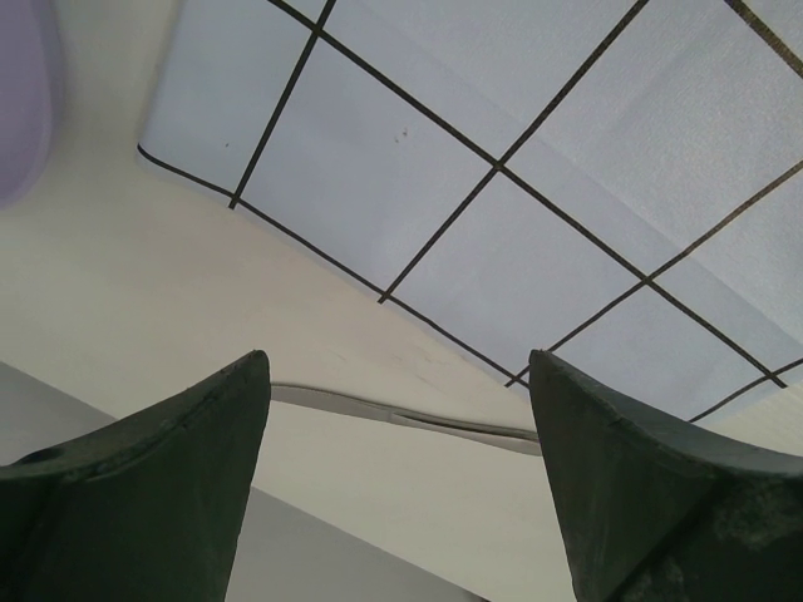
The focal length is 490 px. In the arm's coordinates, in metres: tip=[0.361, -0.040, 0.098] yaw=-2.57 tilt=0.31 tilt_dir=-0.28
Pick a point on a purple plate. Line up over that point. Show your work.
Purple plate: at (29, 34)
Going straight down, the gripper lands at: (438, 232)
Error right in the image ≈ -0.166 m
Error up in the image ≈ 0.075 m
Image right, in the arm's axes = (cos(yaw), sin(yaw)) = (cos(-2.57), sin(-2.57)) = (-0.841, -0.541)
Image up, in the arm's axes = (-sin(yaw), cos(yaw)) = (0.541, -0.841)
Move = error right × image right + error up × image up = -0.166 × (-0.841, -0.541) + 0.075 × (0.541, -0.841) = (0.180, 0.027) m
Goal = tip + move = (0.361, -0.040) + (0.180, 0.027) = (0.541, -0.013) m
Distance to move = √(0.180² + 0.027²) = 0.182 m
Lined up already (within 0.02 m)? 0.182 ≥ 0.02, so no
